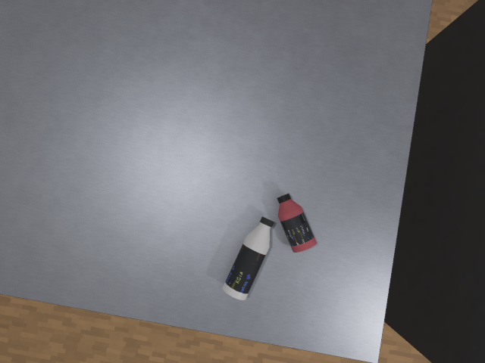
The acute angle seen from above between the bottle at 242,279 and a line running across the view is 65°.
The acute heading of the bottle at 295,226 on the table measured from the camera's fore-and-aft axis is 24°.
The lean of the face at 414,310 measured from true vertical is 0°.
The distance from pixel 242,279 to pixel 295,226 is 16 cm.
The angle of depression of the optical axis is 87°.
